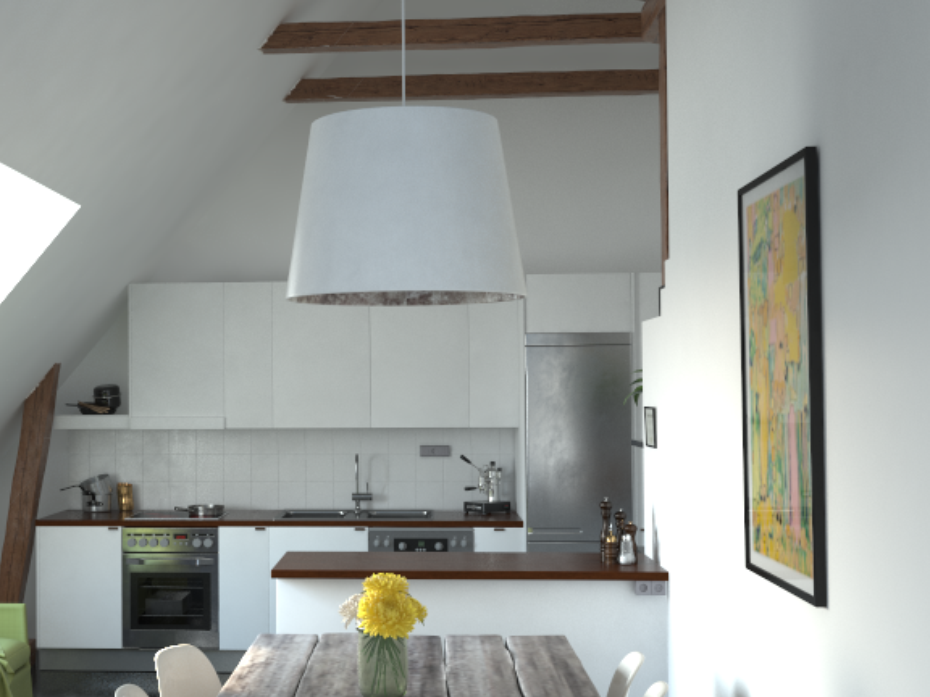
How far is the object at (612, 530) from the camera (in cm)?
640.0
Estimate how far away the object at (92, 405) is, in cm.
918.7
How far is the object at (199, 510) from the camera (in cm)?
895.8
